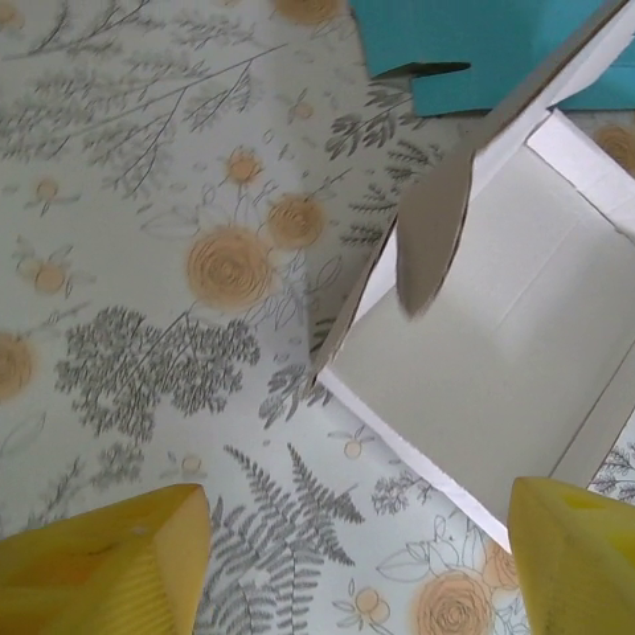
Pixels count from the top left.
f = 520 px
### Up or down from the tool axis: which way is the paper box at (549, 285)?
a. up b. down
b.

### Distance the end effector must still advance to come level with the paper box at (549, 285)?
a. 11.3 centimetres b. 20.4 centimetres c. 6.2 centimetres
b.

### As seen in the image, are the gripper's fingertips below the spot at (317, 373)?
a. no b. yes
b.

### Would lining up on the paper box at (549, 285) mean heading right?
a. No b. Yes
b.

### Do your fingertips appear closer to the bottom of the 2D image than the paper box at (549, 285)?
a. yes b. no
a.

